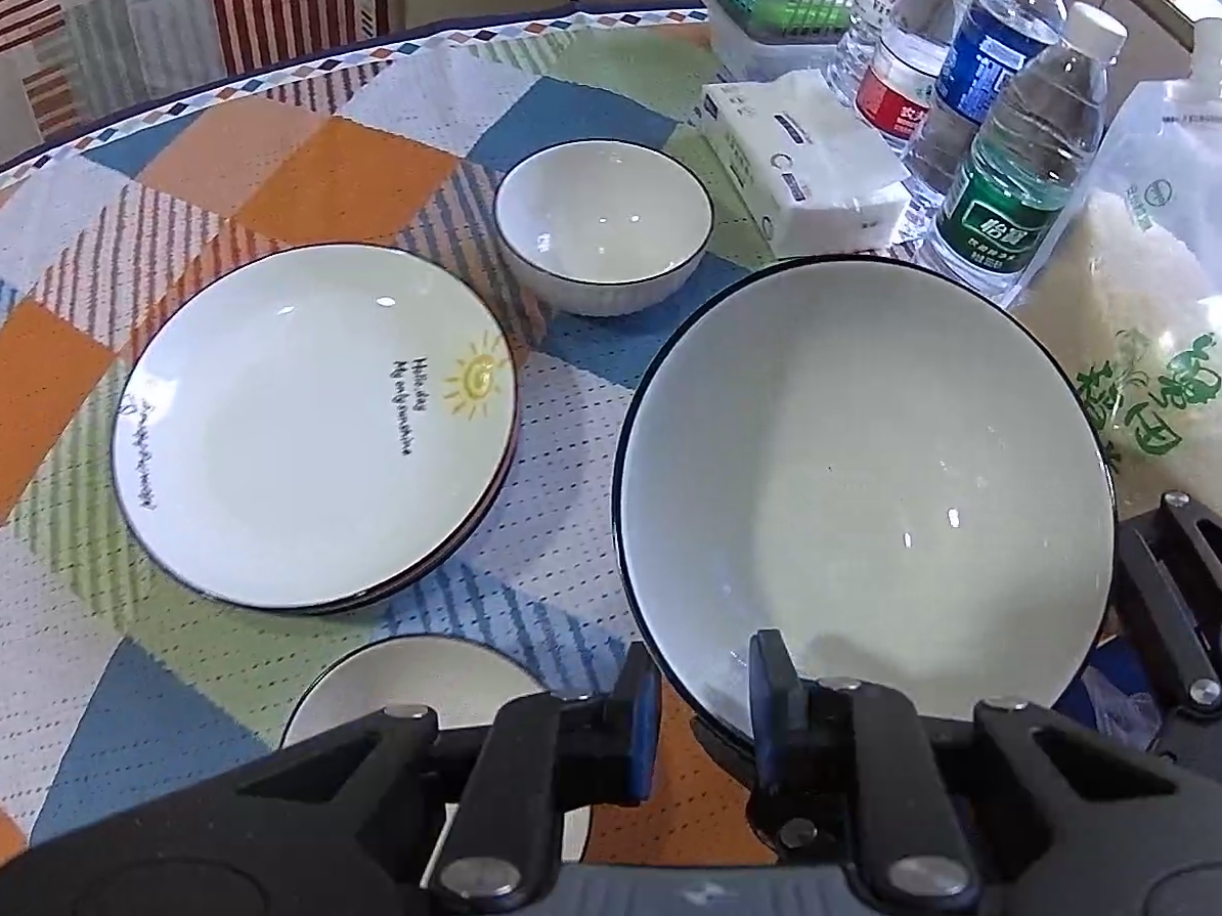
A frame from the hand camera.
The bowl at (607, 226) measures 115 mm across.
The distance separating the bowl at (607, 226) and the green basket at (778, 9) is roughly 248 mm.
